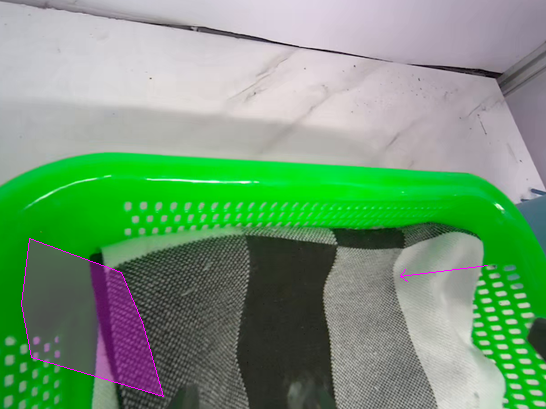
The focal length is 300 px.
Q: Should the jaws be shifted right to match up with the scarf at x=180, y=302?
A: no
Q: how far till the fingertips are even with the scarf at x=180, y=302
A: 0.082 m
